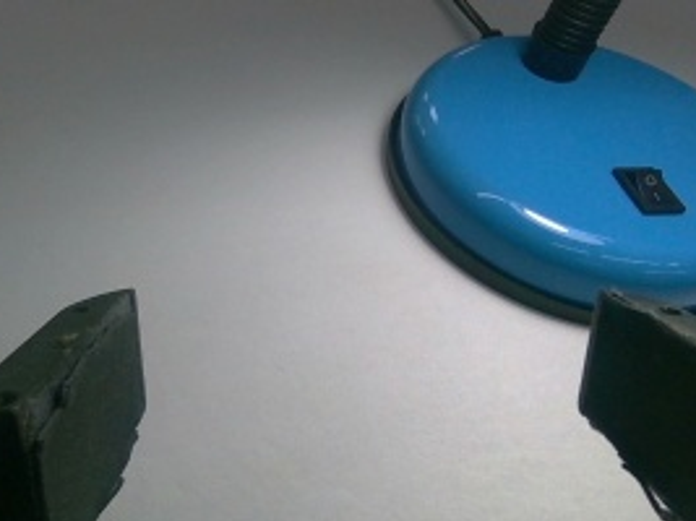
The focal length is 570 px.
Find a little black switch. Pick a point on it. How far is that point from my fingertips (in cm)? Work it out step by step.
Where the fingertips would meet: pixel (355, 322), depth ≈ 11.2 cm
Little black switch: pixel (650, 188), depth ≈ 18.5 cm
Forward = object depth - fingertip depth = 18.5 - 11.2 = 7.3 cm
Right of the fingertips ≈ 10.3 cm
Down from the fingertips ≈ -4.3 cm
Distance = √(forward² + right² + down²) = √(7.3² + 10.3² + (-4.3)²) = 13.3 cm
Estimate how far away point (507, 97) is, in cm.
21.1
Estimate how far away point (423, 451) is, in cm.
14.7
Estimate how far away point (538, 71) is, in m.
0.220
